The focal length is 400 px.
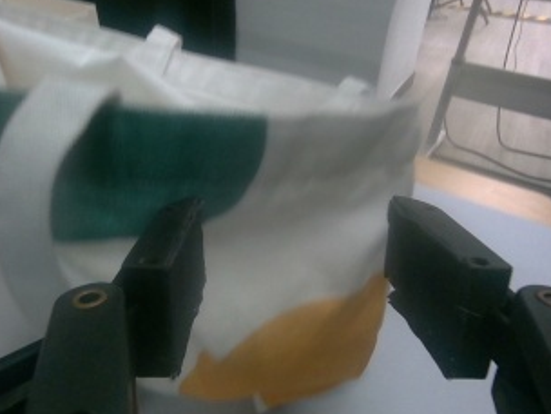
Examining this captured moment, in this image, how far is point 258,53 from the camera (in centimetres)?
194.9

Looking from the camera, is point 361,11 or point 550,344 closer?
point 550,344

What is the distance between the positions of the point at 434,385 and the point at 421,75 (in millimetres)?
2507

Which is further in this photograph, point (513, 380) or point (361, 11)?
point (361, 11)

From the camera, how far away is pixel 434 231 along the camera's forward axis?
8.2 cm

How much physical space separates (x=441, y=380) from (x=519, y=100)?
63.39 inches

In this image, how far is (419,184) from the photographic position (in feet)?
1.492

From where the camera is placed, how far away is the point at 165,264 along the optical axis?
2.83 inches

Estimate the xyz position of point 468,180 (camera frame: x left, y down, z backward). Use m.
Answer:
(-0.241, -0.033, -0.501)

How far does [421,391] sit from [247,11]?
1.917m

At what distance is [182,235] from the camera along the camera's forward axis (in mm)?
81

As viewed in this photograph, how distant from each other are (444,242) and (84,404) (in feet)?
0.220

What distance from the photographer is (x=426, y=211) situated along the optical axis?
9.2 cm

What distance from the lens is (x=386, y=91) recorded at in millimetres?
1936

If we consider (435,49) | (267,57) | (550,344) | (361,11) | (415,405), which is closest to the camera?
(550,344)

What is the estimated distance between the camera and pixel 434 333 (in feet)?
0.264

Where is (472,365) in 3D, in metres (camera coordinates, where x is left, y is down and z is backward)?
(-0.037, 0.030, -0.075)

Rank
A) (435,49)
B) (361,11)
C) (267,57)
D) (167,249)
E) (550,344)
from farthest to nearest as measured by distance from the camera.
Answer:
(435,49)
(267,57)
(361,11)
(167,249)
(550,344)

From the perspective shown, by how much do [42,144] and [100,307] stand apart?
64 mm

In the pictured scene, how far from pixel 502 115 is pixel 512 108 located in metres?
0.544

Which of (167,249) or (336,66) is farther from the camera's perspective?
(336,66)

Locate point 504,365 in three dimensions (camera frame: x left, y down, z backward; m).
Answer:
(-0.039, 0.027, -0.068)

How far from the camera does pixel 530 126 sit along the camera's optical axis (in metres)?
2.001
